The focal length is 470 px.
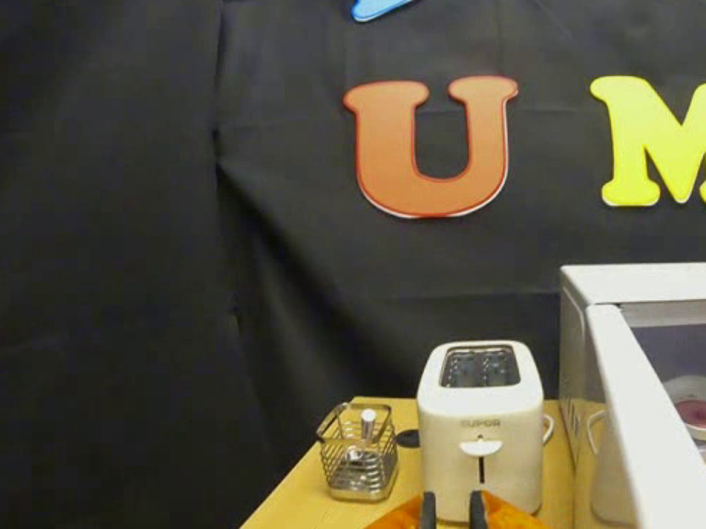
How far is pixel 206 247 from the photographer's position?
2.584 feet

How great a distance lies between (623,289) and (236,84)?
2.604 feet

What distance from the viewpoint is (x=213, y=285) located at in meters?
0.791

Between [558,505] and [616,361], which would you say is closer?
[616,361]

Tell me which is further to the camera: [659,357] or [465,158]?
[465,158]

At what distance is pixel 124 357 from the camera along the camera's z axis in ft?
2.118

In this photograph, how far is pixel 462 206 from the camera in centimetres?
73.3

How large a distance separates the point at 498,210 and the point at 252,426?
62.3 centimetres

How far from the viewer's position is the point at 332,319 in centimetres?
78.8

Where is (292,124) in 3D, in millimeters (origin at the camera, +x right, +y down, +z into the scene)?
(-120, -287, 801)

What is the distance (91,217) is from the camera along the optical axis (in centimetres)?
62.4

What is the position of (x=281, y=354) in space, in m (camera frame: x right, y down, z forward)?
(-0.134, 0.179, 0.810)

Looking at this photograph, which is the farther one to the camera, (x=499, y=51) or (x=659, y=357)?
(x=499, y=51)

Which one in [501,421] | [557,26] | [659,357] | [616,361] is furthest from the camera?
[557,26]

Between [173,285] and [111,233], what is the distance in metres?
0.146

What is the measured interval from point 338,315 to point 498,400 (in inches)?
17.76

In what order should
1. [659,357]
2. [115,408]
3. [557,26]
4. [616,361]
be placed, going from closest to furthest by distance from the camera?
1. [616,361]
2. [659,357]
3. [115,408]
4. [557,26]

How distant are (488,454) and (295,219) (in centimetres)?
56.7

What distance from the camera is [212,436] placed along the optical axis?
740 millimetres

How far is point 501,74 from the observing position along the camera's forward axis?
72.2 cm

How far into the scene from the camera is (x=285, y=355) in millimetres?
809

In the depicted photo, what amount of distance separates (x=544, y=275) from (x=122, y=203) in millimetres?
695

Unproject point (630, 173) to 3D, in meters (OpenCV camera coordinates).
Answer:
(0.461, -0.190, 0.667)
